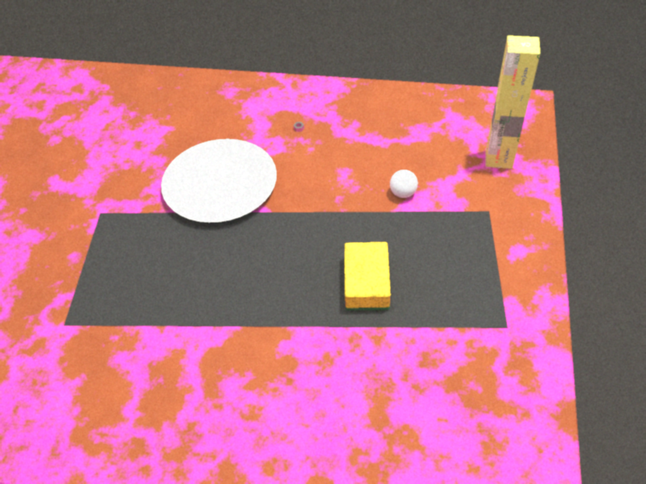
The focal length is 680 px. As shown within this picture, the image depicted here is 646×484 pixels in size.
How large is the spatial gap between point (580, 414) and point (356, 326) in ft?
3.411

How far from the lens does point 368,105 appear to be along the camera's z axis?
1.207m

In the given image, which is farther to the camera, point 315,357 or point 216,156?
point 216,156

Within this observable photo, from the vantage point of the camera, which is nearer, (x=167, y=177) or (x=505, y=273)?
(x=505, y=273)

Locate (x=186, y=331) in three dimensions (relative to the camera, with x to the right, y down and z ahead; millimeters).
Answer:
(-186, 123, 926)

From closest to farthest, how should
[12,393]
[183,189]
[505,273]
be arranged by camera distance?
[12,393] → [505,273] → [183,189]

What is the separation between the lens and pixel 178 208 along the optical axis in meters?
1.050

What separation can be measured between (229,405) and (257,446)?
0.220 feet

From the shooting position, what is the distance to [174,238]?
40.65 inches

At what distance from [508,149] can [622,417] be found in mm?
974

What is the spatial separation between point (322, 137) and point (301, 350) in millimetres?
416

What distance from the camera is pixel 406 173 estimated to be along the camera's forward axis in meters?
1.037

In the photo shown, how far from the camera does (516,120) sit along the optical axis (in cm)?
101.4

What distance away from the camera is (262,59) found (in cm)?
269.8

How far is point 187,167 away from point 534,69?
1.829ft

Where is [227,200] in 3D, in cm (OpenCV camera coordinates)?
(-15.1, -6.6, 107.1)

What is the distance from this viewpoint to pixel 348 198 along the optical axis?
1.067 metres

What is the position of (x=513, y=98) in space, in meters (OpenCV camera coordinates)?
(0.277, -0.209, 0.983)

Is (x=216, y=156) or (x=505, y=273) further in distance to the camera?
(x=216, y=156)

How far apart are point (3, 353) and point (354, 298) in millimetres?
482

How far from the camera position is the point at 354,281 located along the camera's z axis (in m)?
0.922

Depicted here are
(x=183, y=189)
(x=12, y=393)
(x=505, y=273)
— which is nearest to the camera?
(x=12, y=393)

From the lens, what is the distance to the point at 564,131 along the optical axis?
7.715ft
